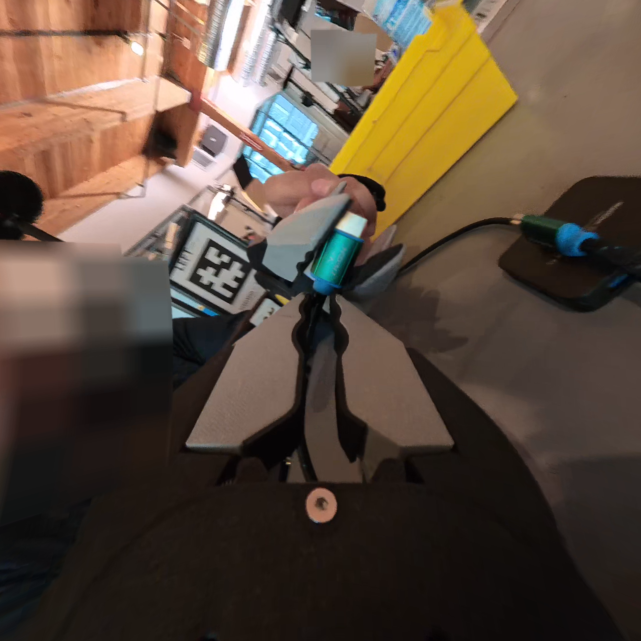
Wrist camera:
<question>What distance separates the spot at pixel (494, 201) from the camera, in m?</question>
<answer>approximately 0.221 metres</answer>
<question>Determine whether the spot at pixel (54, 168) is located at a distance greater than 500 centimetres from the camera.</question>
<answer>no</answer>
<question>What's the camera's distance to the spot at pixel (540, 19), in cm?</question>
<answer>approximately 30.9 centimetres</answer>
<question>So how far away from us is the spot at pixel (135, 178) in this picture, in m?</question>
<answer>approximately 4.407 metres</answer>
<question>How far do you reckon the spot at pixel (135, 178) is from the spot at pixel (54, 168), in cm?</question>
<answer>approximately 126.5 centimetres</answer>
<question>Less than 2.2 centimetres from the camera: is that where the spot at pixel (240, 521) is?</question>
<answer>no</answer>
